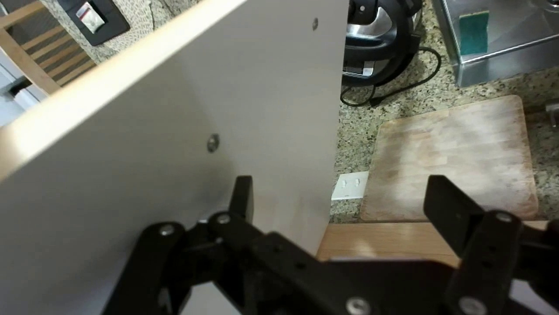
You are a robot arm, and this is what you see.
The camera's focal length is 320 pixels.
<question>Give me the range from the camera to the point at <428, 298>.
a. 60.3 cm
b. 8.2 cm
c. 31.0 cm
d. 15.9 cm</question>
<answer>b</answer>
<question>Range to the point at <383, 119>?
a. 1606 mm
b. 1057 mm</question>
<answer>b</answer>
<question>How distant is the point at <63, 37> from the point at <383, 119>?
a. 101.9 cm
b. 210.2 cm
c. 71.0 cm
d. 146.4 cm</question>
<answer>d</answer>
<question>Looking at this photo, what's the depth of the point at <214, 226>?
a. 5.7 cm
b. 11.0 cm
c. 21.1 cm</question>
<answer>b</answer>
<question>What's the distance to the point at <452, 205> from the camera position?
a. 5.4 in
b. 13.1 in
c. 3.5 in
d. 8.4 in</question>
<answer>a</answer>
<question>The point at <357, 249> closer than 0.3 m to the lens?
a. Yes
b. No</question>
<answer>b</answer>
